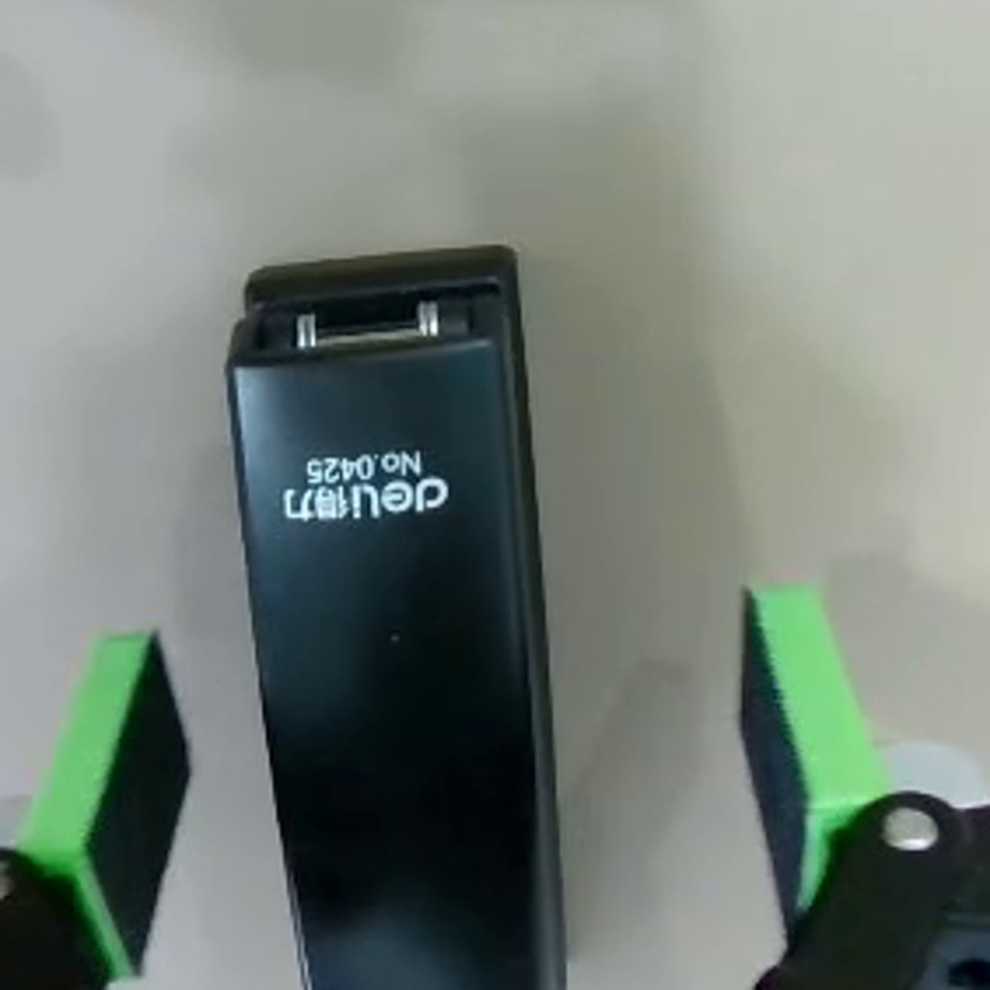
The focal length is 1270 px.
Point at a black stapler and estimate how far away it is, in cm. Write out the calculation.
Pixel: (386, 467)
Edge pixels: (260, 693), (549, 670)
Size in pixels = sqrt((549 - 260)^2 + (693 - 670)^2) = 290 px
True size ≈ 3.0 cm
Depth = focal length * true size / size in pixels = 1270 * 3.0 / 290 = 13.1 cm
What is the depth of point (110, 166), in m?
0.15
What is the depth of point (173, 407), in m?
0.16
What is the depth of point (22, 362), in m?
0.16
